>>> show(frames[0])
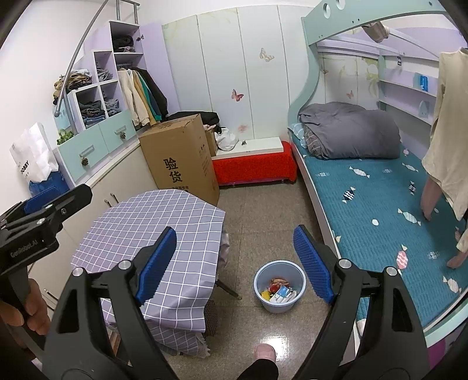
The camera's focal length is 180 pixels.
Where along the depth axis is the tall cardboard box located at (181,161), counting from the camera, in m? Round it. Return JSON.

{"estimate_m": 1.3}

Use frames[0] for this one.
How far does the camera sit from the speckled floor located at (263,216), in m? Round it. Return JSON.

{"estimate_m": 1.5}

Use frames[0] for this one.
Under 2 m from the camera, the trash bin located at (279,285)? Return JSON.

{"estimate": true}

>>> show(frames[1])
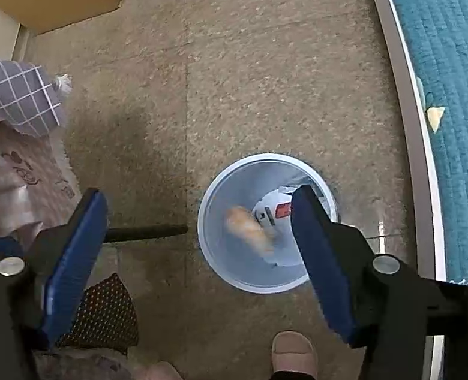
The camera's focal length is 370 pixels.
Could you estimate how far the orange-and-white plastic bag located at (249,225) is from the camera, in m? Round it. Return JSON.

{"estimate_m": 0.8}

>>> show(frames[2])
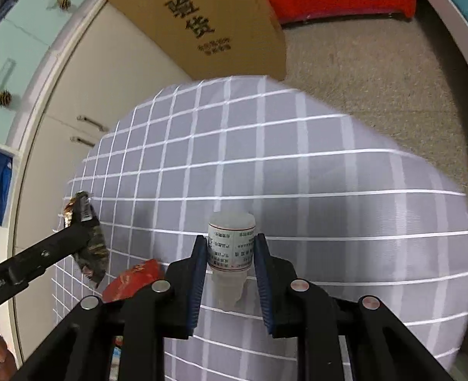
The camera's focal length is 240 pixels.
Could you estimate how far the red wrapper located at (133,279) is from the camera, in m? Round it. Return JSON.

{"estimate_m": 0.2}

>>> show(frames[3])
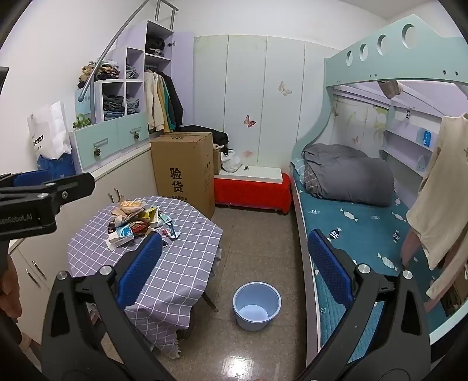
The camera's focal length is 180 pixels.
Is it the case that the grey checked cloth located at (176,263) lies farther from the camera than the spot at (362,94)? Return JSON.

{"estimate": false}

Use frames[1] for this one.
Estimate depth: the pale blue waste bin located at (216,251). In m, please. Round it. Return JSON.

{"estimate_m": 0.7}

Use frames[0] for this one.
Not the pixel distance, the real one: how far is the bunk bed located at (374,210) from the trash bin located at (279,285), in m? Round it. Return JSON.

{"estimate_m": 0.7}

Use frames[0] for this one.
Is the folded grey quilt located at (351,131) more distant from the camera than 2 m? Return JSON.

{"estimate": false}

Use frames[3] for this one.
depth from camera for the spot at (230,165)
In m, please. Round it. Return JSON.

{"estimate_m": 1.8}

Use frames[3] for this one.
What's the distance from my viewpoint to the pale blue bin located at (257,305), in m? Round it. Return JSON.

{"estimate_m": 0.9}

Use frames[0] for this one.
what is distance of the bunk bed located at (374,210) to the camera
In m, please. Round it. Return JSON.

{"estimate_m": 0.7}

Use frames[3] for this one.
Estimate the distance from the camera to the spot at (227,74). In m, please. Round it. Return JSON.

{"estimate_m": 1.7}

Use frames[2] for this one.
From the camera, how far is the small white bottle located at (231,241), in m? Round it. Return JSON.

{"estimate_m": 0.1}

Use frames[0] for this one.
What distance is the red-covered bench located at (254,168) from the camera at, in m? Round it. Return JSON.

{"estimate_m": 1.7}

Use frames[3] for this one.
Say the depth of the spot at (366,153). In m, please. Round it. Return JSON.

{"estimate_m": 1.7}

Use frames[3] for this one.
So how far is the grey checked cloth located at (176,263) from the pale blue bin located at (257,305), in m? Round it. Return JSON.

{"estimate_m": 0.8}

